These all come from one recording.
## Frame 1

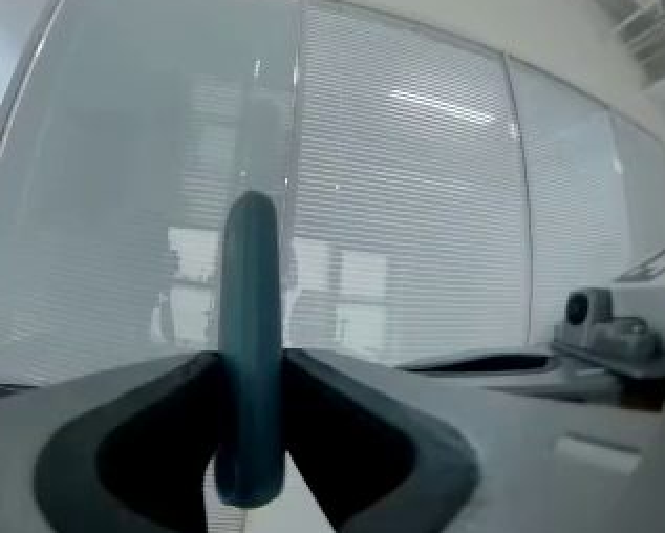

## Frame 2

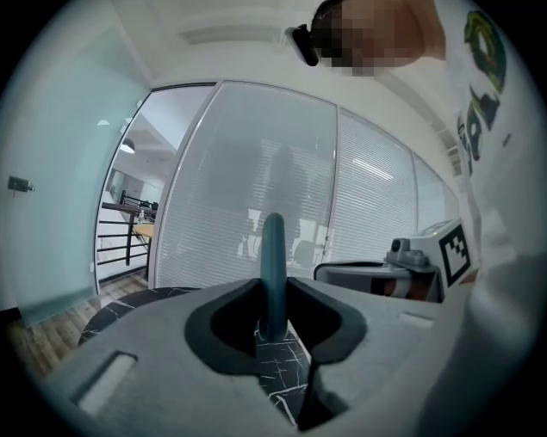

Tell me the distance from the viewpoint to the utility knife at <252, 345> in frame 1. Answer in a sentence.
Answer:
Relative to the camera, the utility knife at <252, 345> in frame 1 sits at a depth of 0.101 meters.
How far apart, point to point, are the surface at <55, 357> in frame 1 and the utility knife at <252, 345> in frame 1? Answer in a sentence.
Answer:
The surface at <55, 357> in frame 1 and the utility knife at <252, 345> in frame 1 sit about 1.142 meters from each other.
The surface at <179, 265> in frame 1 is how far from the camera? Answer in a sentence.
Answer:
The surface at <179, 265> in frame 1 lies at roughly 0.940 meters from the camera.
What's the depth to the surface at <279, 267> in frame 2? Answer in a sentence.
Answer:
The depth of the surface at <279, 267> in frame 2 is 0.111 meters.
